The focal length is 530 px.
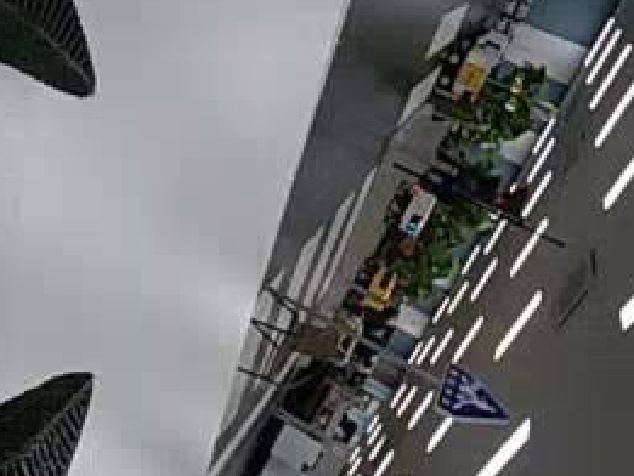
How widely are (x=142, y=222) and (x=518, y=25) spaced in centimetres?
1130.7

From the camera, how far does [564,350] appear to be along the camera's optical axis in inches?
206.93

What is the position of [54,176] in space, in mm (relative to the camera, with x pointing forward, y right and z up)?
(245, -124, 29)

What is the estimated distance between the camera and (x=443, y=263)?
1007.7 centimetres

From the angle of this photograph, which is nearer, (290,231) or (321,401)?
(290,231)

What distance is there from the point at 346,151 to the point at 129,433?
4.295 meters

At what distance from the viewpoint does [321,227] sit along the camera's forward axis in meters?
5.188

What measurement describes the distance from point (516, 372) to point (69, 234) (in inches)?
263.98

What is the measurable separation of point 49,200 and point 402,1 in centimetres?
430.7

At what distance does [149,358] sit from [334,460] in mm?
9828

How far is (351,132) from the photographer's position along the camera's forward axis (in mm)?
4501

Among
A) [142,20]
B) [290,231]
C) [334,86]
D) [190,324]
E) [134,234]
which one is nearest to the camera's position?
[142,20]

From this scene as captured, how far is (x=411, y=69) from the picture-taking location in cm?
561.9

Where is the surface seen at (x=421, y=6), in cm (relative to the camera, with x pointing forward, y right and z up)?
(472.5, 93.9, 209.4)

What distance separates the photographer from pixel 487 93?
27.944ft

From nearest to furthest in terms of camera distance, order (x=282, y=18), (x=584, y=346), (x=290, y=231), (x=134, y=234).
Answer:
(x=134, y=234)
(x=282, y=18)
(x=290, y=231)
(x=584, y=346)

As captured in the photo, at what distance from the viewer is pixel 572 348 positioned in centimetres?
511.0

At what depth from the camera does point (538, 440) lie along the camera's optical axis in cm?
488.4

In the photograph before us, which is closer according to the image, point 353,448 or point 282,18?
point 282,18

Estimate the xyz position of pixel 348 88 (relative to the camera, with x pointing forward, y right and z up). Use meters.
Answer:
(3.867, 0.230, 1.101)

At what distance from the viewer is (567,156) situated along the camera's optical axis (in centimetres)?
883.3

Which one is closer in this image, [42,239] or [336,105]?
[42,239]

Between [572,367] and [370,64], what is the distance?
331.0 cm
